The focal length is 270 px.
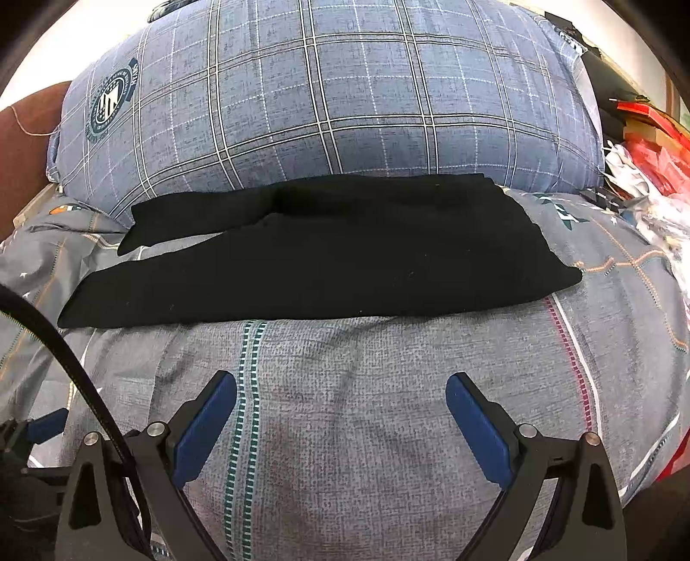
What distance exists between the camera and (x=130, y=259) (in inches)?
11.33

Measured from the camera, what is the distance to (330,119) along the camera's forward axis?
0.318 metres

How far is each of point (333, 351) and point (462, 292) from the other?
4.00 inches

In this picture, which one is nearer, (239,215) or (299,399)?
(299,399)

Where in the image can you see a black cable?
[56, 340]

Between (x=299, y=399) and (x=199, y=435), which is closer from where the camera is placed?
(x=199, y=435)

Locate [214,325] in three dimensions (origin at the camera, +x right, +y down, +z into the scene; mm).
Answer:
(-93, 21, 181)

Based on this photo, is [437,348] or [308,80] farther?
[308,80]

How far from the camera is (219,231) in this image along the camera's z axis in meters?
0.280

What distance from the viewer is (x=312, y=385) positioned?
147mm

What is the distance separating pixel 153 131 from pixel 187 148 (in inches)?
3.32

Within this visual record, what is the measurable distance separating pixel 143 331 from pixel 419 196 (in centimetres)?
29.4

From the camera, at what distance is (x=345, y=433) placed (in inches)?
5.10

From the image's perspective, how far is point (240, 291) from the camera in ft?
0.635

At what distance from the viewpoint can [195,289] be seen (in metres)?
0.201

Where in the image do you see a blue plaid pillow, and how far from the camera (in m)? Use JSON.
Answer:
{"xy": [327, 99], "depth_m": 0.302}

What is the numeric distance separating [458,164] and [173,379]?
45.8cm

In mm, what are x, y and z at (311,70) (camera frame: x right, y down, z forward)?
(-40, -324, 277)

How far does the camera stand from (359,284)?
0.188 meters
